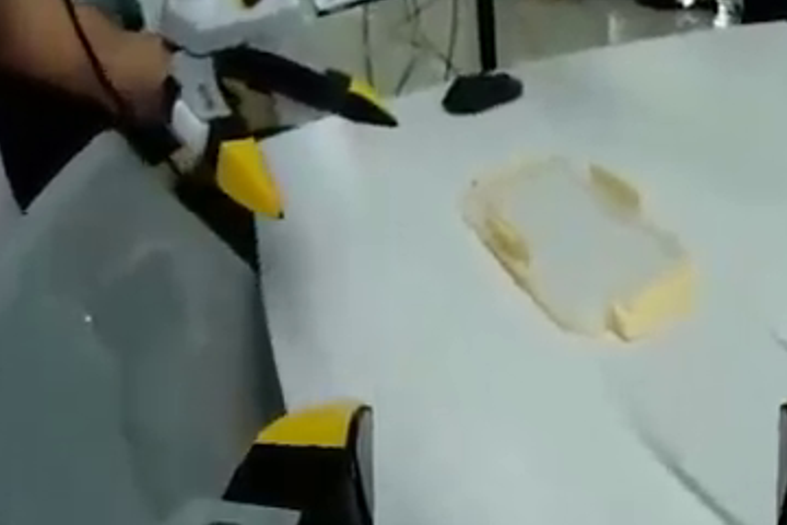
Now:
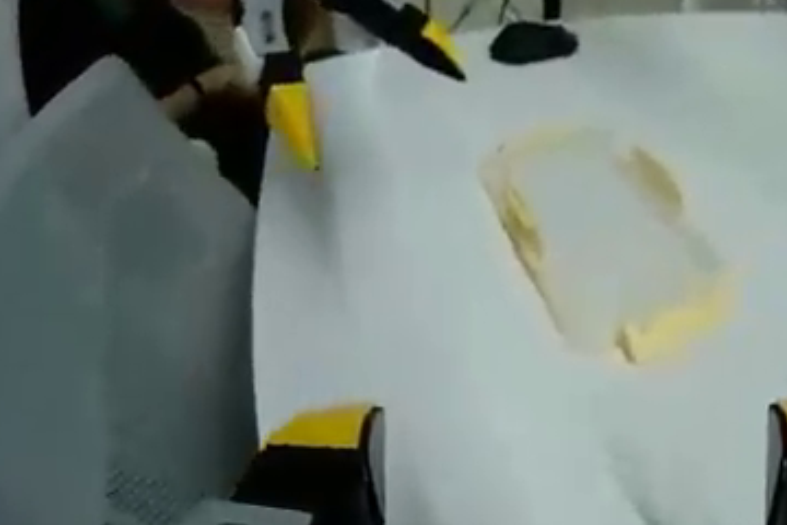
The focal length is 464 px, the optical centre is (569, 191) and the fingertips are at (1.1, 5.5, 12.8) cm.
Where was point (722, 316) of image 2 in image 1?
[698, 293]
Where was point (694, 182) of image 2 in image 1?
[649, 188]
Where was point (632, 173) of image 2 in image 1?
[596, 189]
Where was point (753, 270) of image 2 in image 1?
[716, 252]
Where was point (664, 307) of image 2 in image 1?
[645, 293]
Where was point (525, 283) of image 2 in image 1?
[515, 290]
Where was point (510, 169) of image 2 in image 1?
[490, 200]
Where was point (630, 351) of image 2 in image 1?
[622, 332]
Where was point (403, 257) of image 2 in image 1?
[402, 286]
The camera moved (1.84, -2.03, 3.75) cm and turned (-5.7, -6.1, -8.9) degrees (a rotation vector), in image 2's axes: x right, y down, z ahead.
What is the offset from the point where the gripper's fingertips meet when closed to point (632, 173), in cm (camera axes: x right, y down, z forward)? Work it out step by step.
In image 1: (596, 189)
Lens distortion: small
Without the rotation = (596, 189) rotated by (5.7, 6.1, 8.9) degrees = (650, 151)
Shift in y = 151 − 173 = -22 px
Pixels from centre = 151 − 191 = -40 px
Depth = (focal length × move down − pixels from centre × move ahead) ÷ shift = (464 × (-2.03) − (-40) × 3.75) ÷ (-22) = (-941.92 − (-150)) ÷ (-22) = -791.92 ÷ (-22) = 36.0 cm
Right of the camera = (x − centre x) × depth ÷ focal length = (632 − 569) × 36.0 ÷ 464 = 4.9 cm
Down from the camera = (y − centre y) × depth ÷ focal length = (173 − 191) × 36.0 ÷ 464 = -1.4 cm
Offset = (right, down, depth) − fingertips = (4.9, -1.4, 36.0) − (1.1, 5.5, 12.8) = (3.8, -6.9, 23.2) cm
Would the fingertips close on that exact spot? no
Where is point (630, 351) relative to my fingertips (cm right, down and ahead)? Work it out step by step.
In image 1: (622, 332)
Lens distortion: small
Without the rotation = (622, 332) rotated by (5.7, 6.1, 8.9) degrees = (652, 295)
Shift in y = 295 − 351 = -56 px
Pixels from centre = 295 − 191 = 104 px
Depth = (focal length × move down − pixels from centre × move ahead) ÷ shift = (464 × (-2.03) − 104 × 3.75) ÷ (-56) = (-941.92 − 390) ÷ (-56) = -1331.92 ÷ (-56) = 23.8 cm
Right of the camera ≈ 3.3 cm
Down from the camera ≈ 8.6 cm
Offset = (right, down, depth) − fingertips = (3.3, 8.6, 23.8) − (1.1, 5.5, 12.8) = (2.2, 3.1, 11.0) cm
Would the fingertips close on that exact spot? no
